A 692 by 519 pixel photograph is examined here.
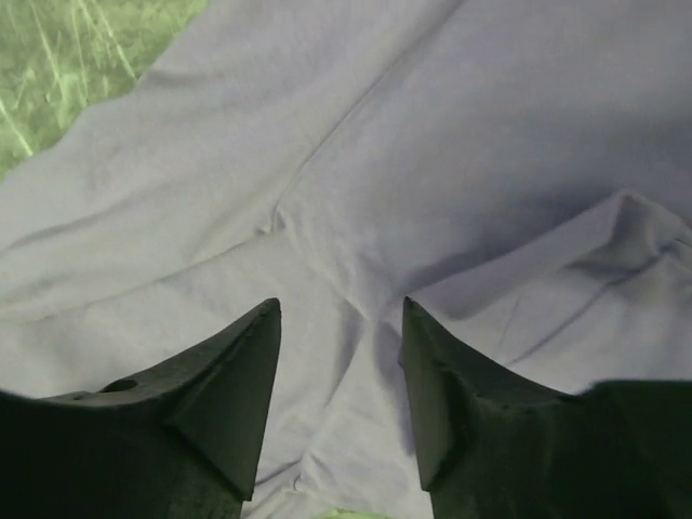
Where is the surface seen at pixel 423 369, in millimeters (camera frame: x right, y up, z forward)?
(16, -26, 100)

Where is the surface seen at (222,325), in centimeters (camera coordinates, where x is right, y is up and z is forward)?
(-7.8, -4.0, 25.0)

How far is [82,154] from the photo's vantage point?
0.236 metres

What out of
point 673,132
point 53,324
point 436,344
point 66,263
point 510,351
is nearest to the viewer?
point 436,344

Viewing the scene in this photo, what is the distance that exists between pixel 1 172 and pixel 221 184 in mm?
180

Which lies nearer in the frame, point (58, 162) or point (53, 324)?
point (58, 162)

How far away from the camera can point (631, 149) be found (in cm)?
13.8

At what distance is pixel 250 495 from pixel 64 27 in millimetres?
231

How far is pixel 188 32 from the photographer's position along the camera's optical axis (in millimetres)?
182

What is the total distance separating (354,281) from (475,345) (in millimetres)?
62

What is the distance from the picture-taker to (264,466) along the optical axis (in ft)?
0.917

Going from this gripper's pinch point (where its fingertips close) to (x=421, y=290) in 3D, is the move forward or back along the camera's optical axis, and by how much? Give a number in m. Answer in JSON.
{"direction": "forward", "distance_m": 0.038}

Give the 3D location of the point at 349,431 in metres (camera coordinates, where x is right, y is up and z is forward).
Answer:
(-0.003, -0.101, 0.244)

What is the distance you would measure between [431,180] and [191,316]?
0.170 m

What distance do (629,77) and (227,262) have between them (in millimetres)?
191

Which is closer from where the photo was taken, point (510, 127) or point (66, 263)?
point (510, 127)

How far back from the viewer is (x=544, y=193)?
0.154 meters

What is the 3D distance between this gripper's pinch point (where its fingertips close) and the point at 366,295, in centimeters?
5.4

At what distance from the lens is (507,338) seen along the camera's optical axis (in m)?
0.176

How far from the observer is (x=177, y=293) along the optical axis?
0.828ft

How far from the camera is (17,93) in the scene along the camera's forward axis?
9.39 inches

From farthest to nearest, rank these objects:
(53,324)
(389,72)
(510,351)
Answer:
(53,324)
(510,351)
(389,72)

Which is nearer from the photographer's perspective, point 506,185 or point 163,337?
point 506,185

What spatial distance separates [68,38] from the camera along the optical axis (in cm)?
20.9

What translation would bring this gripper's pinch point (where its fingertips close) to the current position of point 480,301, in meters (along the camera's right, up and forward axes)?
(0.054, 0.002, 0.014)

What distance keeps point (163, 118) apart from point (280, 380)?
15.5cm

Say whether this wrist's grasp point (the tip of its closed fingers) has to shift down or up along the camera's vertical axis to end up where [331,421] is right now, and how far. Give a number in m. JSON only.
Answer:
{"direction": "down", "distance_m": 0.076}
